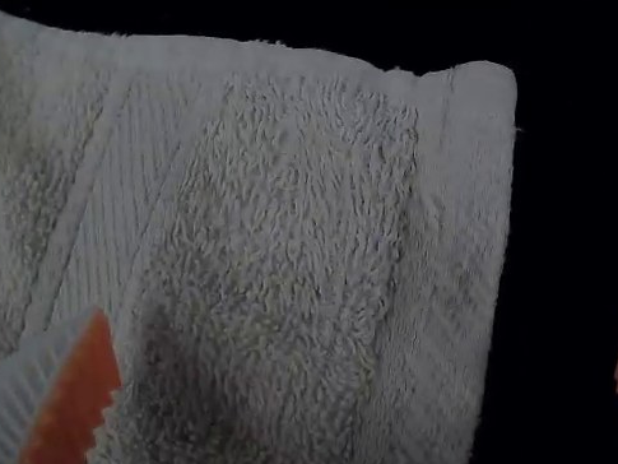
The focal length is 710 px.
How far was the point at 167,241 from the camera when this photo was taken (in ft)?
0.438

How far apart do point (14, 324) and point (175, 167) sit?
4.8 cm

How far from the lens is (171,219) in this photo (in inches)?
5.30

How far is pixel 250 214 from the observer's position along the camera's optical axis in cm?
13.2

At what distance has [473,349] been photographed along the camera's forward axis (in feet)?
0.381

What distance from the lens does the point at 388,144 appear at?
131 mm

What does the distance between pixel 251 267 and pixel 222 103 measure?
35 mm

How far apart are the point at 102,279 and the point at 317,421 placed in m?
0.051

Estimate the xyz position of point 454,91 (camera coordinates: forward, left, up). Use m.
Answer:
(0.129, -0.027, 0.026)

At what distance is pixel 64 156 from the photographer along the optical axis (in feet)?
0.474

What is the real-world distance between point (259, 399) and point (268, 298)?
18 mm

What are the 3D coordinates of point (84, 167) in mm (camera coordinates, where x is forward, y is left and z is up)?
(143, 48, 13)

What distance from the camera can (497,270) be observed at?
11.9cm

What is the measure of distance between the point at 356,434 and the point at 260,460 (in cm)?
1.8

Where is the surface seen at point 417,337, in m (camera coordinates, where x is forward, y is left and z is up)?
(0.119, -0.018, -0.018)

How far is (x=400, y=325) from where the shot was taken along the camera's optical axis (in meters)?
0.121

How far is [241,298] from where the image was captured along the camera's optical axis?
0.418 ft

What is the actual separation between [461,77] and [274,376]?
0.066m
